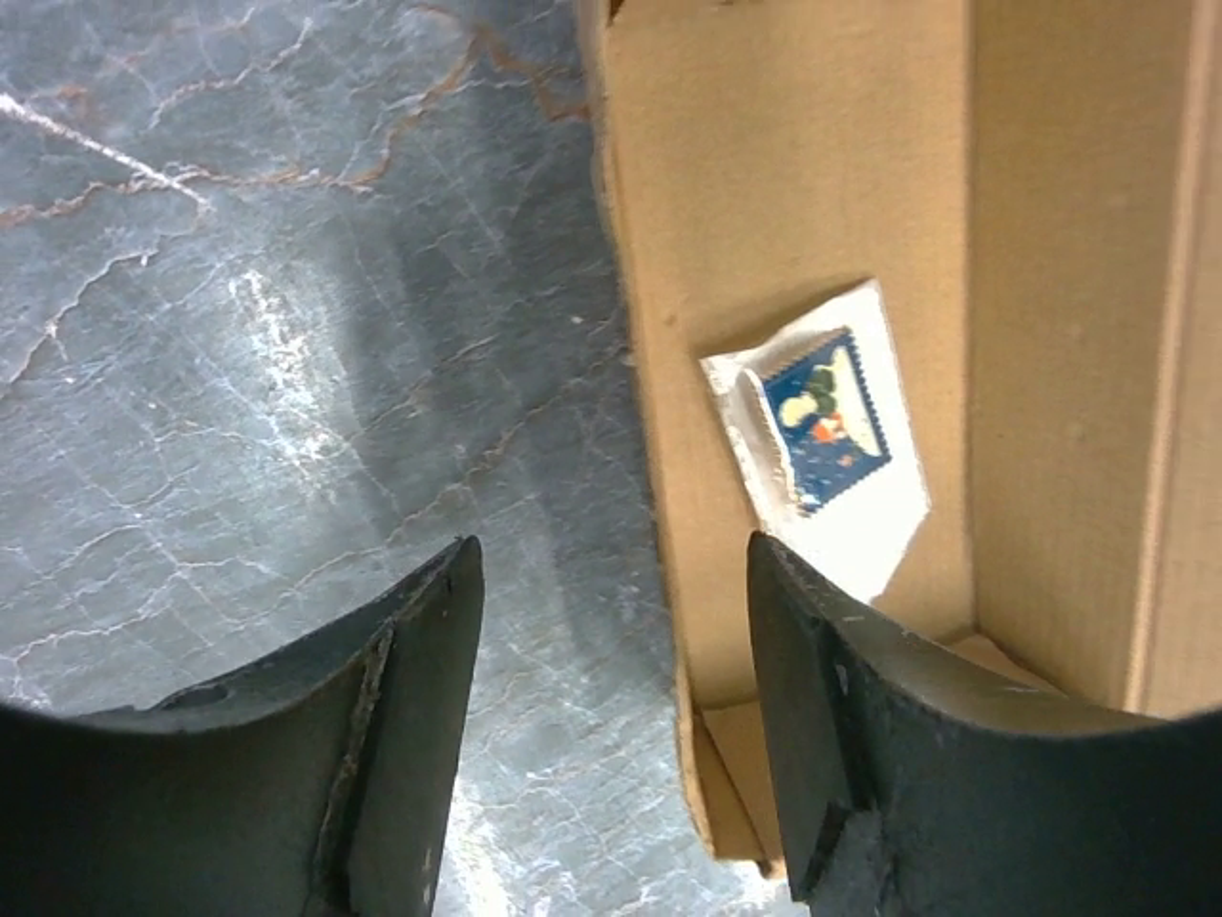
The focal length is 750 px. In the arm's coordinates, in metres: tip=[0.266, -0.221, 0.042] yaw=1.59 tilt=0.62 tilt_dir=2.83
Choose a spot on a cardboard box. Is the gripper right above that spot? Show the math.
Cardboard box: pixel (1003, 161)
Going straight down, the gripper lands at: (579, 501)
Error right in the image ≈ 0.098 m
Error up in the image ≈ 0.078 m
Image right, in the arm's axes = (cos(yaw), sin(yaw)) = (cos(1.59), sin(1.59)) = (-0.019, 1.000)
Image up, in the arm's axes = (-sin(yaw), cos(yaw)) = (-1.000, -0.019)
Move = error right × image right + error up × image up = 0.098 × (-0.019, 1.000) + 0.078 × (-1.000, -0.019) = (-0.080, 0.097) m
Target = tip + move = (0.266, -0.221) + (-0.080, 0.097) = (0.186, -0.124) m
Distance to move = √((-0.080)² + 0.097²) = 0.126 m
Lined up (within 0.02 m)? 0.126 ≥ 0.02, so no
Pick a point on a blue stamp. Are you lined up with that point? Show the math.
Blue stamp: pixel (821, 405)
Going straight down, the gripper lands at: (579, 501)
Error right in the image ≈ 0.057 m
Error up in the image ≈ 0.022 m
Image right, in the arm's axes = (cos(yaw), sin(yaw)) = (cos(1.59), sin(1.59)) = (-0.019, 1.000)
Image up, in the arm's axes = (-sin(yaw), cos(yaw)) = (-1.000, -0.019)
Move = error right × image right + error up × image up = 0.057 × (-0.019, 1.000) + 0.022 × (-1.000, -0.019) = (-0.023, 0.057) m
Target = tip + move = (0.266, -0.221) + (-0.023, 0.057) = (0.243, -0.164) m
Distance to move = √((-0.023)² + 0.057²) = 0.061 m
Lined up (within 0.02 m)? 0.061 ≥ 0.02, so no
